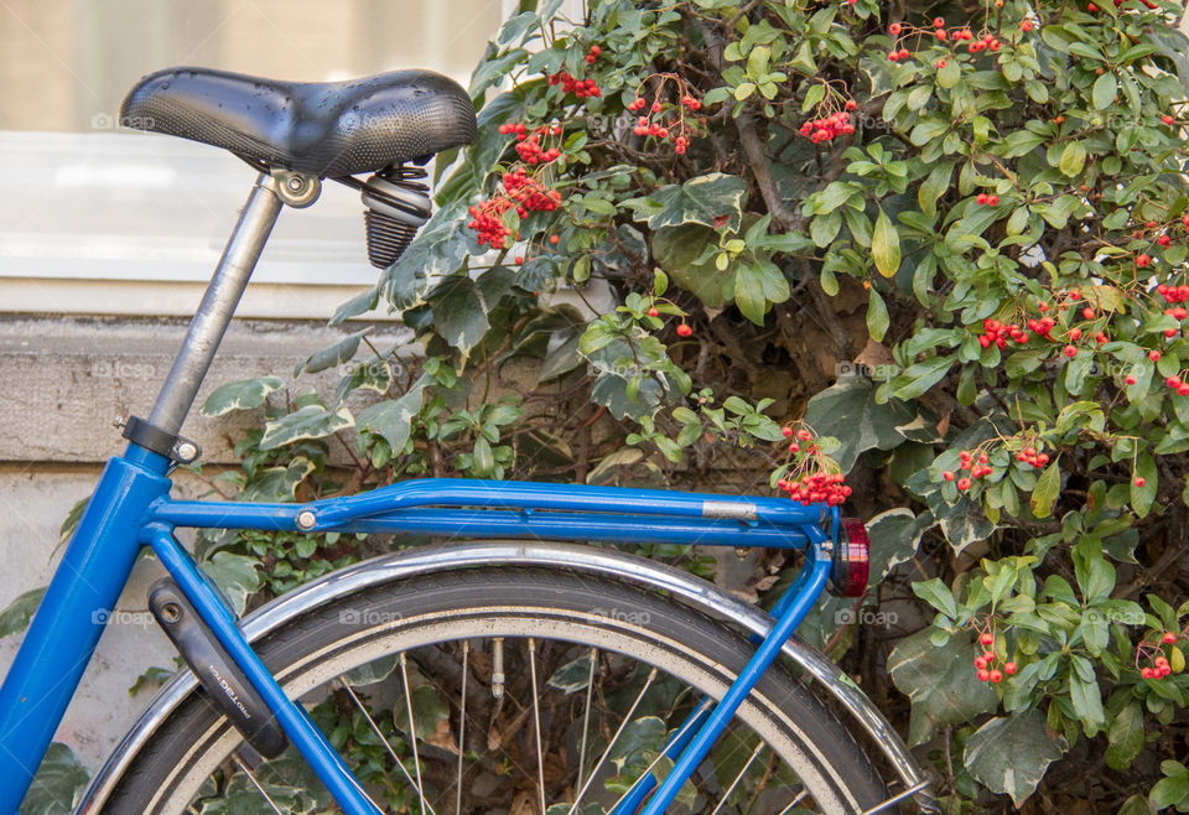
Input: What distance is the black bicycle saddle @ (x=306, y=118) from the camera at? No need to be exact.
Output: The black bicycle saddle @ (x=306, y=118) sits about 116 centimeters away.
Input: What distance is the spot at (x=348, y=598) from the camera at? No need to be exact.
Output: The spot at (x=348, y=598) sits about 123 centimeters away.
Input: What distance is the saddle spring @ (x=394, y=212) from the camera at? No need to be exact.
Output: The saddle spring @ (x=394, y=212) sits about 121 centimeters away.
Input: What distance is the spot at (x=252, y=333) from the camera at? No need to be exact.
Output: The spot at (x=252, y=333) sits about 165 centimeters away.
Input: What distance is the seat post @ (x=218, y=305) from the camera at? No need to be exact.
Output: The seat post @ (x=218, y=305) sits about 120 centimeters away.
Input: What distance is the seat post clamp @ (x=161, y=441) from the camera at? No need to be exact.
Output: The seat post clamp @ (x=161, y=441) sits about 119 centimeters away.
